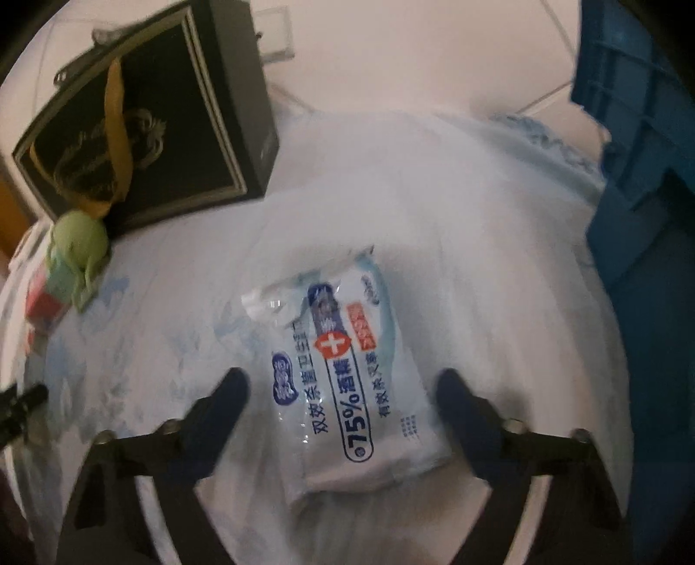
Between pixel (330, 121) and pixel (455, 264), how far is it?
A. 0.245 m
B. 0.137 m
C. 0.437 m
A. 0.245 m
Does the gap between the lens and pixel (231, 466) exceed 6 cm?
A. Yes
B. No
A. Yes
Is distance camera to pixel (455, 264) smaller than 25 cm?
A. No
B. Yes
B. Yes
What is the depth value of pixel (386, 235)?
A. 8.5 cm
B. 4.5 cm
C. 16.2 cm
C. 16.2 cm
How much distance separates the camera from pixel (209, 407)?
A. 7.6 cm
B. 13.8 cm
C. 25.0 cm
A. 7.6 cm
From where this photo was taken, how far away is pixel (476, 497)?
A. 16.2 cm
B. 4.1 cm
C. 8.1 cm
C. 8.1 cm
